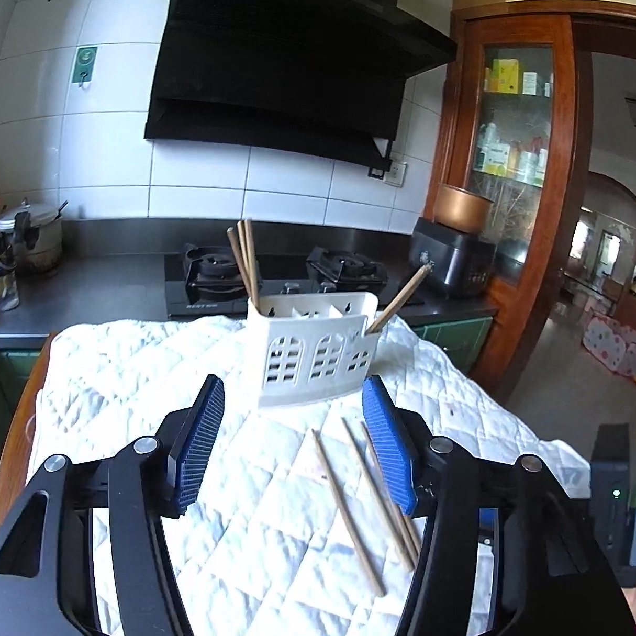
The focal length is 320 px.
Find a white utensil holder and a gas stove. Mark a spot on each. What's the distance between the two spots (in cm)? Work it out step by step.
White utensil holder: pixel (311, 350), depth ≈ 40.9 cm
Gas stove: pixel (203, 284), depth ≈ 81.7 cm
Offset in the image plane ≈ 27.5 cm
Depth offset = 81.7 − 40.9 = 40.8 cm
Straight-line distance = √(offset in the image plane² + depth offset²) = √(27.5² + 40.8²) = 49.2 cm
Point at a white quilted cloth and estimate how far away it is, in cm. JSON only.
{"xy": [261, 553], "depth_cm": 23.4}
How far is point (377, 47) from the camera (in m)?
0.806
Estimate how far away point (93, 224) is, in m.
0.891
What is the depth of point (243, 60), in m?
0.784
